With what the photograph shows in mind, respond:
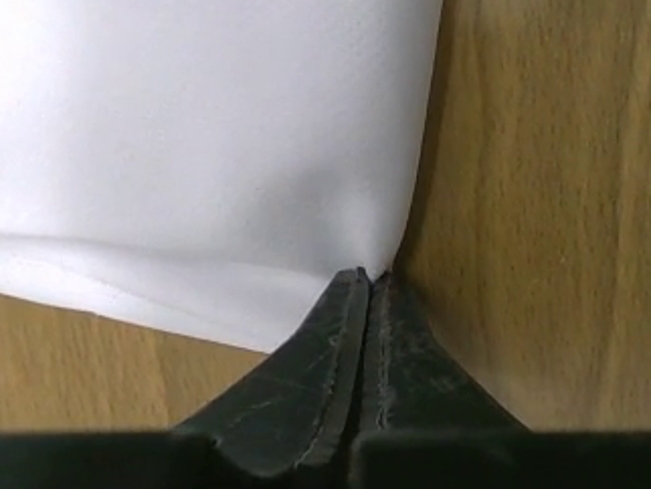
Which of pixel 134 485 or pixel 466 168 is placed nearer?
pixel 134 485

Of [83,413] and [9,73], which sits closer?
[9,73]

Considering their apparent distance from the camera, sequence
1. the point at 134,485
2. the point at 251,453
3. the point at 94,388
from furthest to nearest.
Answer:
1. the point at 94,388
2. the point at 251,453
3. the point at 134,485

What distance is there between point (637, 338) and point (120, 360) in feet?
0.361

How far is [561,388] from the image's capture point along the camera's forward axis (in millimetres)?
151

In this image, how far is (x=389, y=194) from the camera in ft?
0.475

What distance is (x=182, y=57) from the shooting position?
14.8 centimetres

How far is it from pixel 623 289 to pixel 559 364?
0.065 feet

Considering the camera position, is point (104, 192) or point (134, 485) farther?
point (104, 192)

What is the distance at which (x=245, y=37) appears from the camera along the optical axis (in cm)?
14.3

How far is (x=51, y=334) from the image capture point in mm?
185

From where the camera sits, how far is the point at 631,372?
0.475ft

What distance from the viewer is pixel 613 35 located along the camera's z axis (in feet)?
0.414

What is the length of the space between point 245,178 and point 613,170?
6.8 centimetres

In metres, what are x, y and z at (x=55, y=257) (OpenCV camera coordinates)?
(-0.056, 0.003, 0.172)

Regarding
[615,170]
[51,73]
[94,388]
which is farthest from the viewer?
[94,388]

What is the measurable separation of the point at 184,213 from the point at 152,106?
0.022m

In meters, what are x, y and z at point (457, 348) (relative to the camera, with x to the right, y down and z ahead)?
(0.026, 0.020, 0.155)

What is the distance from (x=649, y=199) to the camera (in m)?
0.133

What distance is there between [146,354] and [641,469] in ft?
0.513

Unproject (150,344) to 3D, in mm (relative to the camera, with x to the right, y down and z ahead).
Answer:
(-37, 21, 177)

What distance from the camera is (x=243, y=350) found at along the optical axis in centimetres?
17.1

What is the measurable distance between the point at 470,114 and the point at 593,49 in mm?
24
